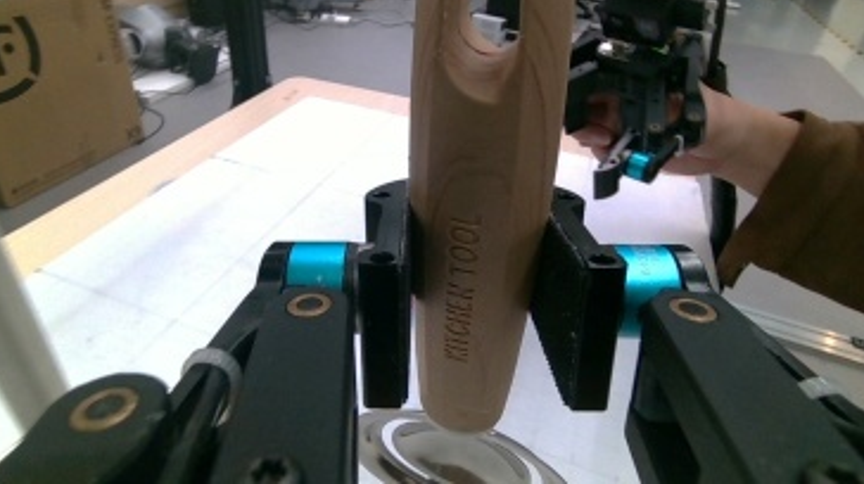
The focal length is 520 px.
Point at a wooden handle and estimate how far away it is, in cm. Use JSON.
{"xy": [487, 88], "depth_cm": 7.8}
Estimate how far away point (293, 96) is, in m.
0.74
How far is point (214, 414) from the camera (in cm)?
6.0
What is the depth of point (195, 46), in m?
2.28
